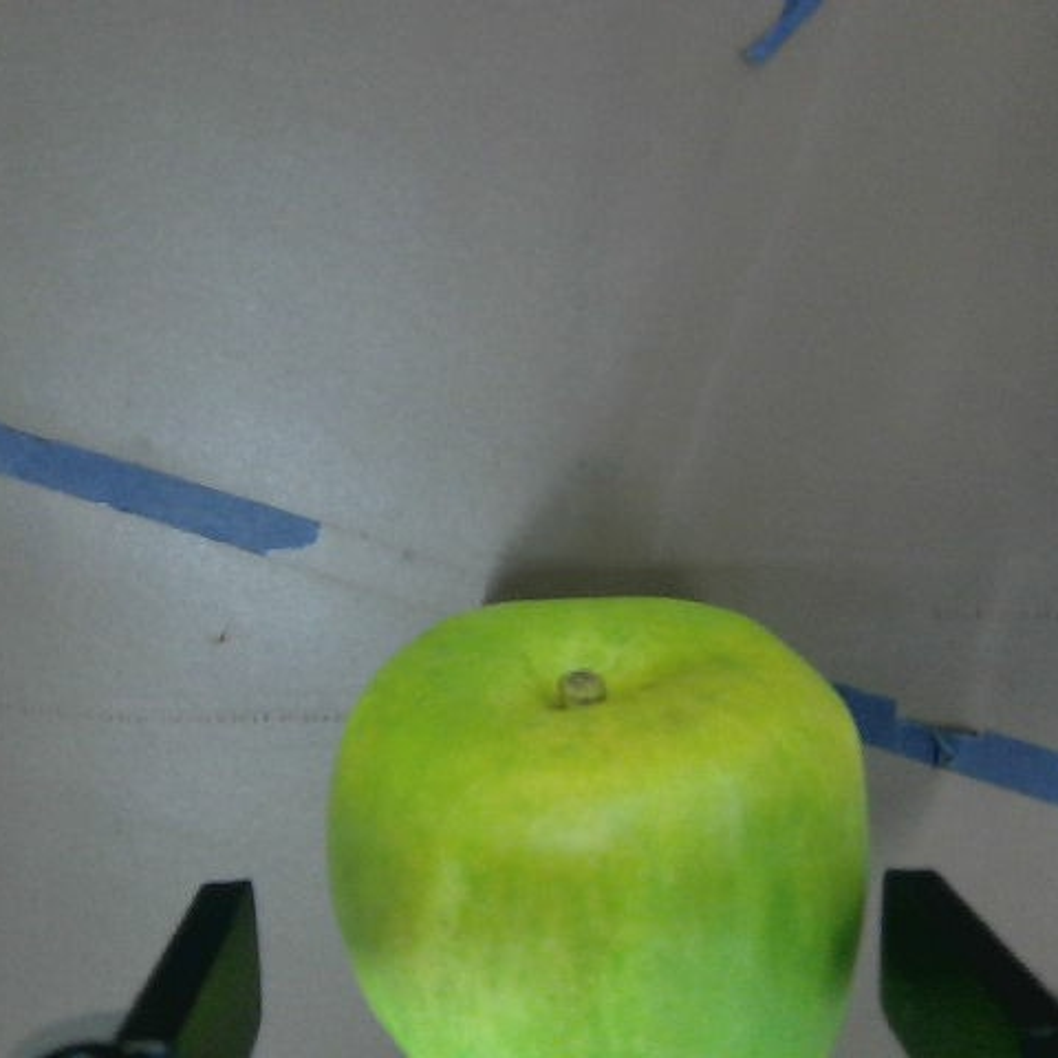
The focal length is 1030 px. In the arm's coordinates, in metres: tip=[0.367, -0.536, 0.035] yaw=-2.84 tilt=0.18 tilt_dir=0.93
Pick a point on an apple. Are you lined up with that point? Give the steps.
Apple: pixel (598, 843)
Spot straight below the gripper: (577, 783)
Gap right in the image ≈ 0.006 m
Gap up in the image ≈ 0.027 m (measured in the arm's xy plane; from this camera angle, the point appears below the landing spot)
Image right, in the arm's axes = (cos(yaw), sin(yaw)) = (cos(-2.84), sin(-2.84)) = (-0.955, -0.297)
Image up, in the arm's axes = (-sin(yaw), cos(yaw)) = (0.297, -0.955)
Move = gap right * image right + gap up * image up = 0.006 * (-0.955, -0.297) + 0.027 * (0.297, -0.955) = (0.002, -0.028) m
New position = tip + move = (0.367, -0.536) + (0.002, -0.028) = (0.369, -0.564) m
Distance to move = sqrt(0.002^2 + (-0.028)^2) = 0.028 m
Lined up (within 0.02 m)? 0.028 >= 0.02, so no
